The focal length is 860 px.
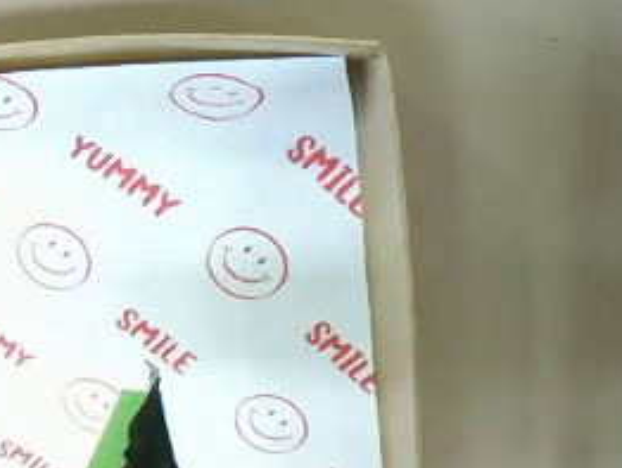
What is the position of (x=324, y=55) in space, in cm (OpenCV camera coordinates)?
(0.2, -3.1, 14.8)

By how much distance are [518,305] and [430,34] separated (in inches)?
2.38

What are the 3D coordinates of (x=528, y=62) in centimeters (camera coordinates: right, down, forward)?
(4.0, -3.2, 15.5)

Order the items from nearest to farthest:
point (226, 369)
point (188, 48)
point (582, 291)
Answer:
point (188, 48) → point (582, 291) → point (226, 369)

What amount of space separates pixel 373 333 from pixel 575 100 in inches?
2.53

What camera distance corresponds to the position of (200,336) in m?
0.19

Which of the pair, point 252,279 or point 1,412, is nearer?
point 252,279

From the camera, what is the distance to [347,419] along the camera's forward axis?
7.62 inches

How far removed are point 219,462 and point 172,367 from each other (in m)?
0.03

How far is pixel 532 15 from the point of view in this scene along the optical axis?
151mm

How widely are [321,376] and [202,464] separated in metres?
0.04

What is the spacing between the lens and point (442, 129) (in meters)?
0.16

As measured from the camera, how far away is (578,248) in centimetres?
17.0

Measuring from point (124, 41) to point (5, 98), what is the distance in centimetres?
2.5

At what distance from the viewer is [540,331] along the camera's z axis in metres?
0.18

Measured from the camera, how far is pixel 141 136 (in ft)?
0.55

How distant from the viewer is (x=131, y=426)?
0.415ft

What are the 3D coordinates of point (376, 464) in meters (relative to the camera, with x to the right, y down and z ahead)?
(0.015, 0.054, 0.198)

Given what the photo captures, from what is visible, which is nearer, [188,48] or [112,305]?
[188,48]

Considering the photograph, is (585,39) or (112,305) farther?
(112,305)

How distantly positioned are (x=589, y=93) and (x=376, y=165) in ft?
0.14

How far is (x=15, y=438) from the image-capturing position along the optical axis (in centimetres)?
21.5

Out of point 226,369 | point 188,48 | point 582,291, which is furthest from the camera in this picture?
point 226,369
